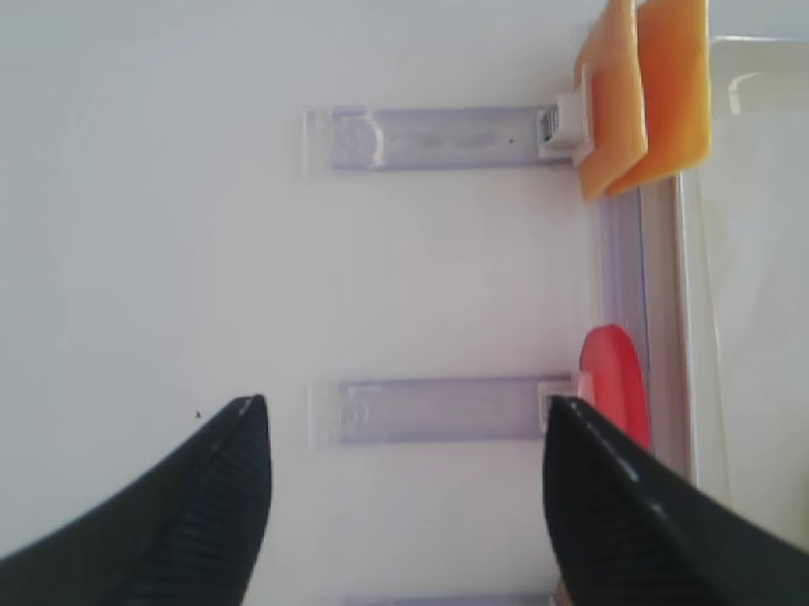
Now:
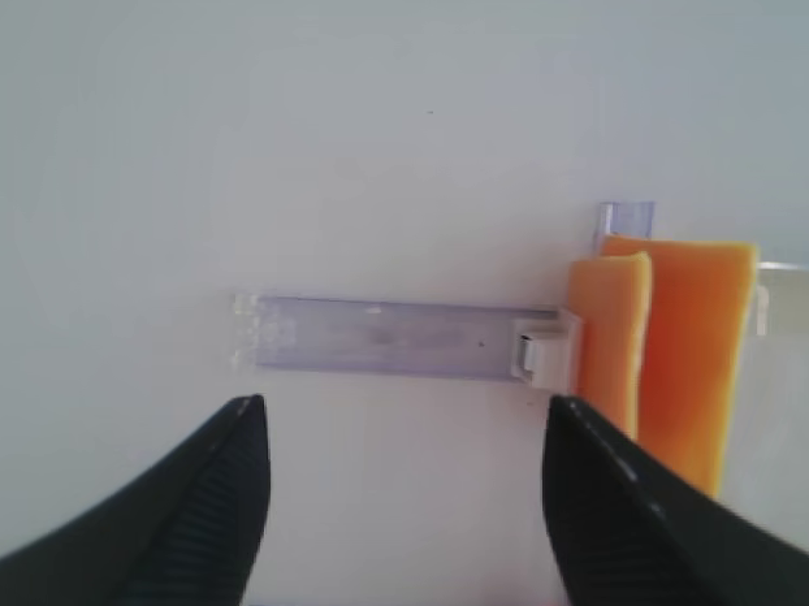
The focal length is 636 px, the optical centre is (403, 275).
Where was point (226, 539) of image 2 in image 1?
on the gripper
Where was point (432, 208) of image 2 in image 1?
[464, 37]
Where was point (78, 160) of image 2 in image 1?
[187, 20]
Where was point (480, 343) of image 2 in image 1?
[511, 139]
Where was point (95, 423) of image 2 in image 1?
[205, 226]
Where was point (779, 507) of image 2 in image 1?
[770, 253]
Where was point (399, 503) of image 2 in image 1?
[457, 275]
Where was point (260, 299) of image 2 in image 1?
[333, 113]
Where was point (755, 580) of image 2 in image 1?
on the gripper
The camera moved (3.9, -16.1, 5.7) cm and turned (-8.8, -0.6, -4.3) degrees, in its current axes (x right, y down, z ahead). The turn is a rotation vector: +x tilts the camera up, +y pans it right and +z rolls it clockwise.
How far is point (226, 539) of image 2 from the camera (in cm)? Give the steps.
In image 1: it moves with the camera, so can't triangulate
Depth by eye ≈ 9.6 cm
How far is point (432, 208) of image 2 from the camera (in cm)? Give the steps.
In image 1: (464, 37)
Lens distortion: small
With the camera's turn undone = (464, 37) rotated by (8.8, 0.6, 4.3) degrees = (498, -76)
Shift in y = -76 − 208 = -284 px
Pixels from centre = -76 − 275 = -351 px
Depth = (focal length × move down − pixels from centre × move ahead) / shift = (636 × (-16.1) − (-351) × 5.7) / (-284) = (-10239.6 − (-2000.7)) / (-284) = -8238.9 / (-284) = 29.0 cm
